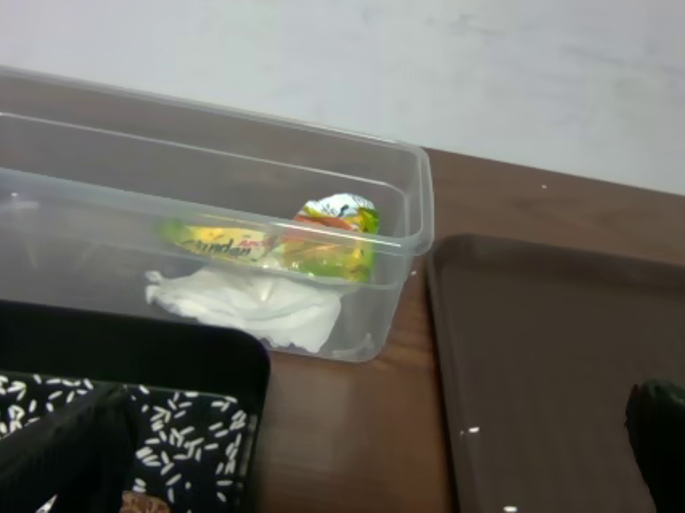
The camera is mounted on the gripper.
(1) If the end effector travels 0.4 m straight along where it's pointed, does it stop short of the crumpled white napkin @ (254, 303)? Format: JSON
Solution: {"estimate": false}
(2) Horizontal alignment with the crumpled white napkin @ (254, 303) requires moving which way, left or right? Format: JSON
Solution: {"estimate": "left"}
